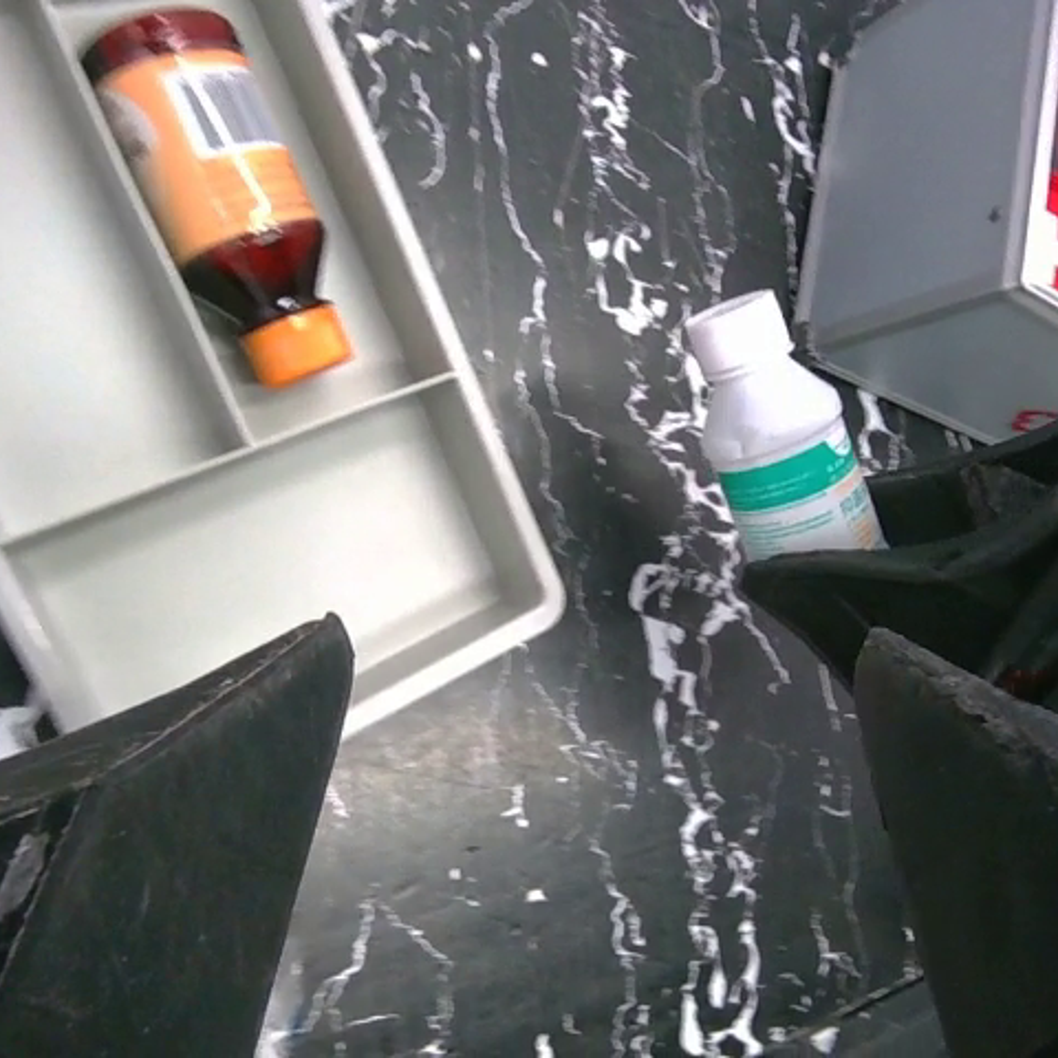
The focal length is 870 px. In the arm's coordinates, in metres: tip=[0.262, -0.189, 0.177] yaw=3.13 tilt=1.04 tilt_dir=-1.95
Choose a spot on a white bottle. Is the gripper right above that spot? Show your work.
White bottle: at (779, 446)
Spot straight below the gripper: (347, 615)
Offset right in the image ≈ 0.098 m
Offset up in the image ≈ 0.052 m
Image right, in the arm's axes = (cos(yaw), sin(yaw)) = (cos(3.13), sin(3.13)) = (-1.000, 0.012)
Image up, in the arm's axes = (-sin(yaw), cos(yaw)) = (-0.012, -1.000)
Move = offset right × image right + offset up × image up = 0.098 × (-1.000, 0.012) + 0.052 × (-0.012, -1.000) = (-0.099, -0.051) m
Goal = tip + move = (0.262, -0.189) + (-0.099, -0.051) = (0.163, -0.240) m
Length of the move = √((-0.099)² + (-0.051)²) = 0.111 m
Lined up (within 0.02 m)? 0.111 ≥ 0.02, so no
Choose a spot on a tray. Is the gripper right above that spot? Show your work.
Tray: at (155, 512)
Spot straight below the gripper: (347, 615)
Offset right in the image ≈ -0.058 m
Offset up in the image ≈ 0.031 m
Image right, in the arm's axes = (cos(yaw), sin(yaw)) = (cos(3.13), sin(3.13)) = (-1.000, 0.012)
Image up, in the arm's axes = (-sin(yaw), cos(yaw)) = (-0.012, -1.000)
Move = offset right × image right + offset up × image up = -0.058 × (-1.000, 0.012) + 0.031 × (-0.012, -1.000) = (0.058, -0.032) m
Goal = tip + move = (0.262, -0.189) + (0.058, -0.032) = (0.320, -0.221) m
Length of the move = √(0.058² + (-0.032)²) = 0.066 m
Lined up (within 0.02 m)? 0.066 ≥ 0.02, so no
